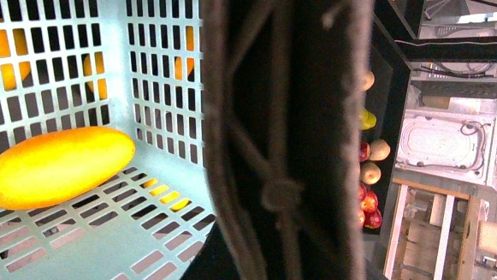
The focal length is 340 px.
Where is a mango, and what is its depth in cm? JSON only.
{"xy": [56, 167], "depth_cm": 26.2}
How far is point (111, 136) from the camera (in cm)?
30.1
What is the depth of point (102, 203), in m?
0.297
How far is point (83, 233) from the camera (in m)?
0.260
